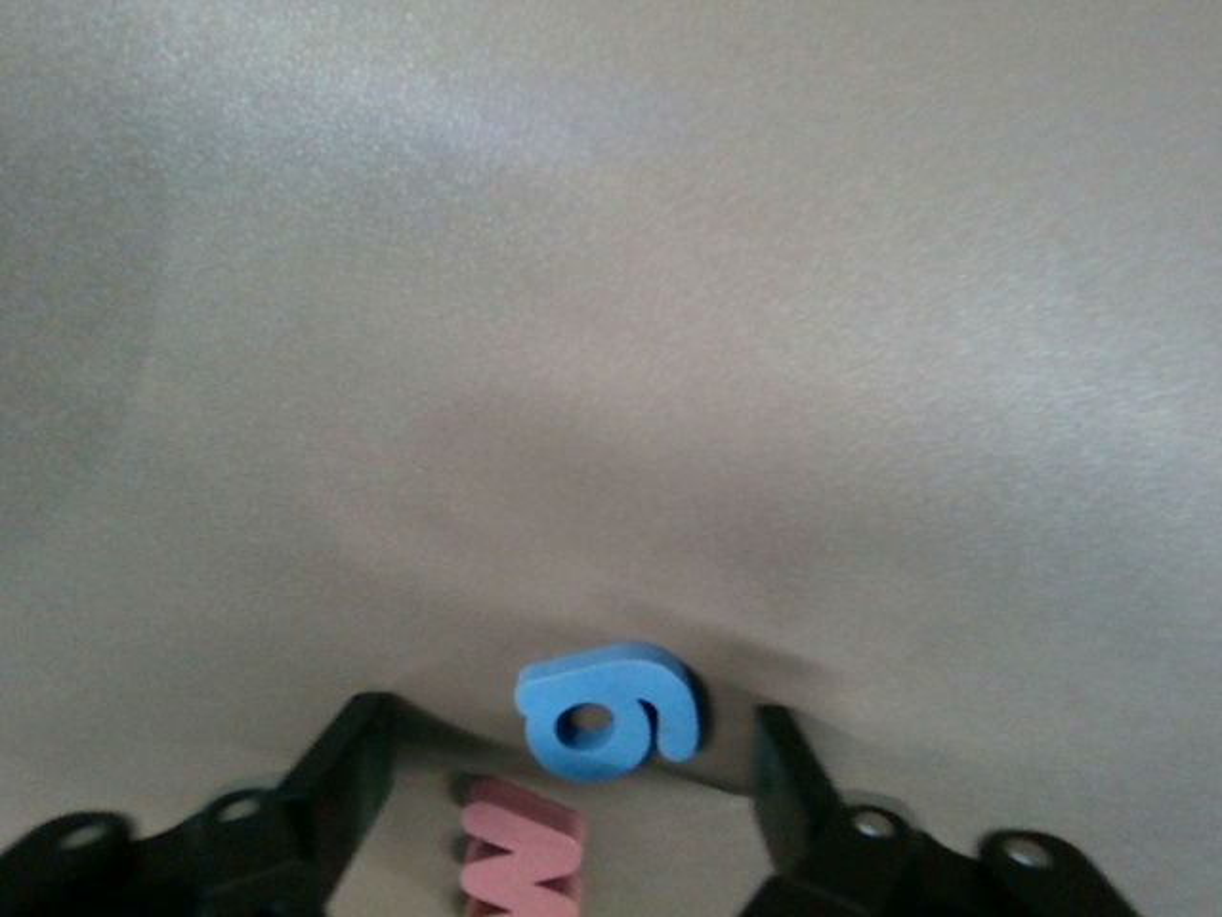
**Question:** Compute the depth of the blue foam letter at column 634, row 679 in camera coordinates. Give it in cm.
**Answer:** 13.8

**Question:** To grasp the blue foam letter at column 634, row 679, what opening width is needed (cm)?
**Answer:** 3.3

